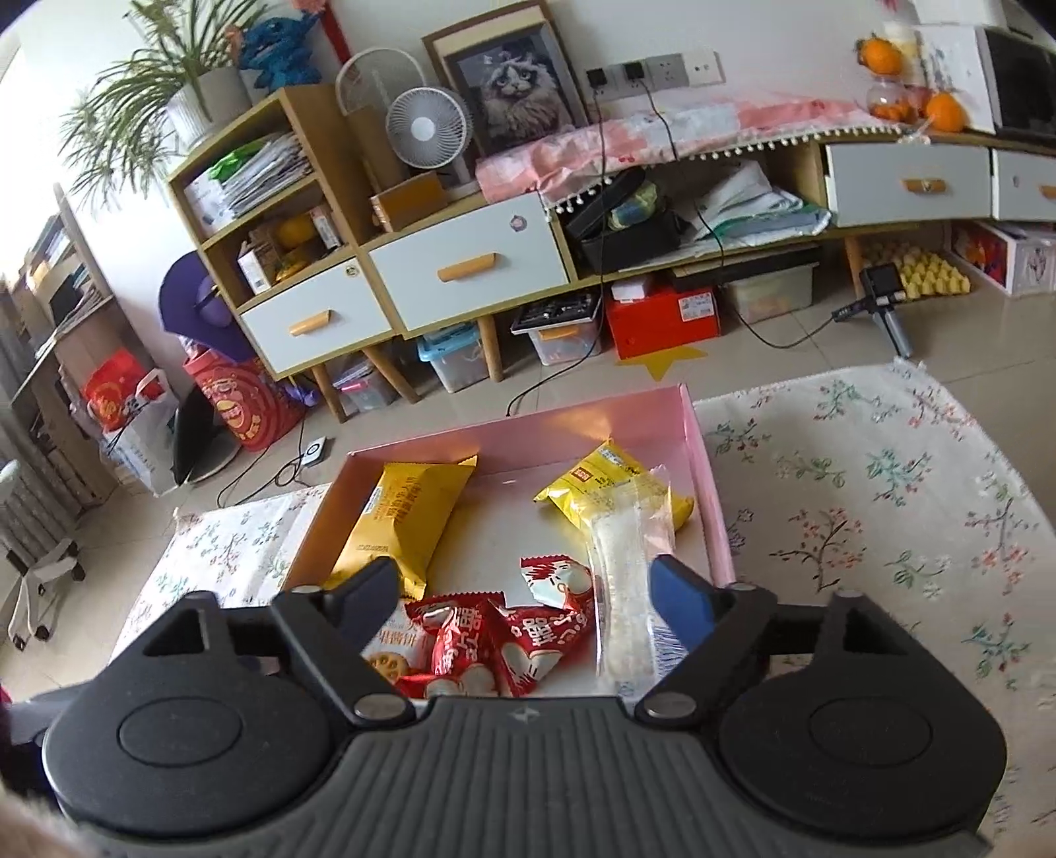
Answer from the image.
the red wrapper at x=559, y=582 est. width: 31 mm
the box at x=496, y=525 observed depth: 319 mm
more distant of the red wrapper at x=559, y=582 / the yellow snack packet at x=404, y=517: The yellow snack packet
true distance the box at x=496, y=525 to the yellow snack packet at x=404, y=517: 63 mm
